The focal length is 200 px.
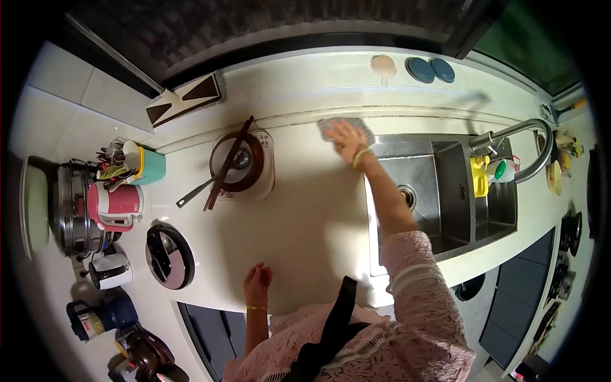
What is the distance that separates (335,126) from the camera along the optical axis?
0.53m

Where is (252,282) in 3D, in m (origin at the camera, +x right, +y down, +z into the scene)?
(-0.129, 0.224, 0.444)

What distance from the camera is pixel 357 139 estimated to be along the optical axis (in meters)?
0.51

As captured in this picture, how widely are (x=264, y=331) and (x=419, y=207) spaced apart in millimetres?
732

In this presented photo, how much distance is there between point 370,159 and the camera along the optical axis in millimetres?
431

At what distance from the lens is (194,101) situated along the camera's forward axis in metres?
0.42

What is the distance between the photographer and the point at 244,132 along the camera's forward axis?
0.46m

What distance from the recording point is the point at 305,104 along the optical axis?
496mm

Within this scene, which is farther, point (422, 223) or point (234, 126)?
point (422, 223)

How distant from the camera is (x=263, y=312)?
1.328 ft

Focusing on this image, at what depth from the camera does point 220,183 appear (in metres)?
0.44

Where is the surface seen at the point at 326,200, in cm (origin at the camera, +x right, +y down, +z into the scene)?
(6.0, 2.1, 51.9)

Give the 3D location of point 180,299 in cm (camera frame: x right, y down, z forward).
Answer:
(-49.5, 42.9, 58.7)

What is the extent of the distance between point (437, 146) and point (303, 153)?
54.8 cm

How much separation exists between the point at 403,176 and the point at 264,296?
67.9 centimetres

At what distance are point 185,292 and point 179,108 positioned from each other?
65.1cm

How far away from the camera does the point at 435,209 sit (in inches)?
28.10

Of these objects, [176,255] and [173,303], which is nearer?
[176,255]

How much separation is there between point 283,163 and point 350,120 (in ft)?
0.78

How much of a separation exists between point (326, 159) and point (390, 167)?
1.153 feet
